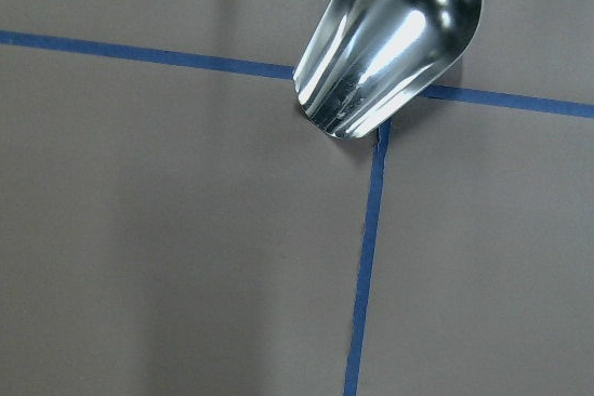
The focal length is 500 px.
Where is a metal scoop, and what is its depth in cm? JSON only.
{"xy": [394, 27], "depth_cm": 35.0}
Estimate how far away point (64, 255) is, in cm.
37.5
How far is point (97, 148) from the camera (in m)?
0.375
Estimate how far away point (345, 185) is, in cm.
37.5
